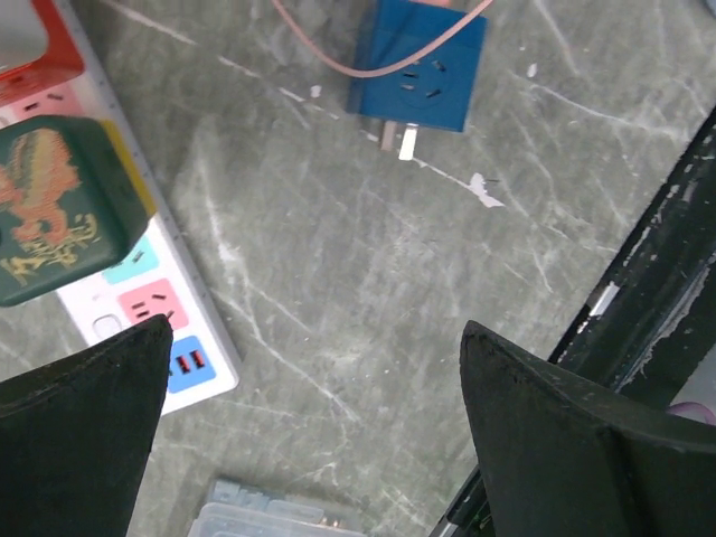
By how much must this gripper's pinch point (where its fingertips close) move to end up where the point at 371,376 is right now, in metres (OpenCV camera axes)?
(0.024, 0.065, 0.225)

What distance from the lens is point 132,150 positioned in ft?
0.91

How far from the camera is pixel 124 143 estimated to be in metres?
0.27

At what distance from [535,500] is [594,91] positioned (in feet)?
1.04

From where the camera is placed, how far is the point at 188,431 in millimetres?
363

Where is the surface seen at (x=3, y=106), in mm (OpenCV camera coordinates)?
(-191, -87, 250)

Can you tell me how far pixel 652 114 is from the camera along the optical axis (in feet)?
1.13

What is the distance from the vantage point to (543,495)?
0.296 ft

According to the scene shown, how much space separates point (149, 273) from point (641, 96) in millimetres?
348

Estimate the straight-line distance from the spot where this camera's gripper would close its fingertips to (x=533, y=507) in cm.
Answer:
7.7

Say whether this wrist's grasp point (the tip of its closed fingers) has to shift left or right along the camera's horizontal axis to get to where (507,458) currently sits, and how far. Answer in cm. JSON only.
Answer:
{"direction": "right", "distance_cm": 4.6}

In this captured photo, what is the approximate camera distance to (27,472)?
76 mm

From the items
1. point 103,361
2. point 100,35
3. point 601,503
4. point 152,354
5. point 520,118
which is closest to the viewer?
point 601,503

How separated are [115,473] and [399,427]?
0.31m

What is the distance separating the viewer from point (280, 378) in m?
0.36

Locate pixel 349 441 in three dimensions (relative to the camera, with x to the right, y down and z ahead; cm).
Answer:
(-0.7, 14.0, 38.9)

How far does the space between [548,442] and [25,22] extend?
0.724 ft

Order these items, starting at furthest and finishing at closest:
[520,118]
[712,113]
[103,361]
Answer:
1. [712,113]
2. [520,118]
3. [103,361]

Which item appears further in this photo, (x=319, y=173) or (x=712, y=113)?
(x=712, y=113)

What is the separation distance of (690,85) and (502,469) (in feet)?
1.15

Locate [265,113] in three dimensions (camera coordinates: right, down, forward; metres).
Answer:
(-0.058, -0.097, 0.301)

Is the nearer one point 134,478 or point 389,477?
point 134,478

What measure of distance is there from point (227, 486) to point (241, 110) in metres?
0.28

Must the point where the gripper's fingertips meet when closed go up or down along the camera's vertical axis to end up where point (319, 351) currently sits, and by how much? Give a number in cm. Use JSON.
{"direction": "down", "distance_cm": 4.4}

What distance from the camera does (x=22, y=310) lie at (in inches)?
12.35

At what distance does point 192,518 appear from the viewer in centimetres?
38.9

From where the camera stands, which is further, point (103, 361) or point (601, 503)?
point (103, 361)
